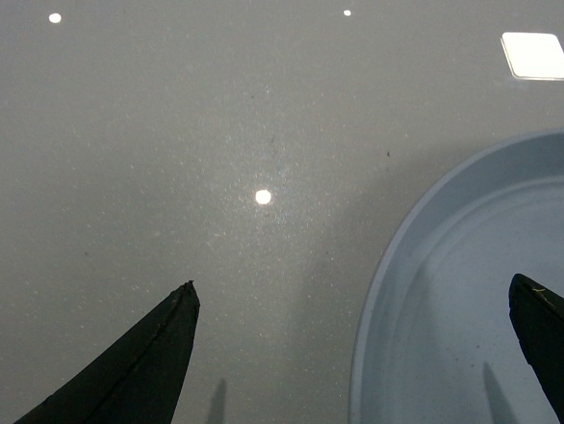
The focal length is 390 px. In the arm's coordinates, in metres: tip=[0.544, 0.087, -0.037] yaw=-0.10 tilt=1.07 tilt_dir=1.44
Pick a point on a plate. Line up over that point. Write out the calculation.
Plate: at (462, 280)
Spot straight below the gripper: (325, 312)
Error right in the picture ≈ 0.049 m
Error up in the picture ≈ 0.012 m
Picture right, in the arm's axes = (cos(yaw), sin(yaw)) = (cos(-0.10), sin(-0.10)) = (0.995, -0.100)
Picture up, in the arm's axes = (-sin(yaw), cos(yaw)) = (0.100, 0.995)
Move = error right · picture right + error up · picture up = 0.049 · (0.995, -0.100) + 0.012 · (0.100, 0.995) = (0.050, 0.007) m
Target = tip + move = (0.544, 0.087) + (0.050, 0.007) = (0.594, 0.094) m
Length of the move = √(0.050² + 0.007²) = 0.050 m
Already lined up (within 0.02 m)? 0.050 ≥ 0.02, so no
